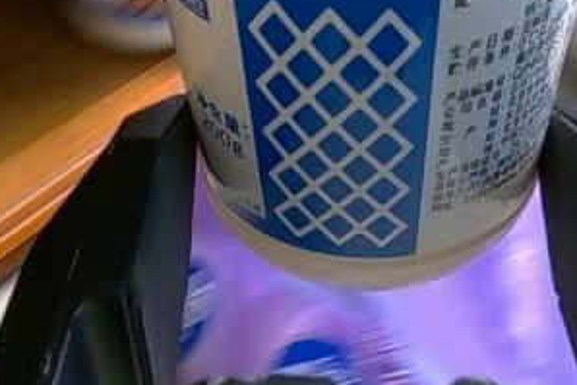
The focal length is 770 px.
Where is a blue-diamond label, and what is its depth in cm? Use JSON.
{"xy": [374, 113], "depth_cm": 7.9}
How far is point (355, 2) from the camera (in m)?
0.070
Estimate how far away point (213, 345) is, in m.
0.195
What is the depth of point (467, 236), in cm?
10.0
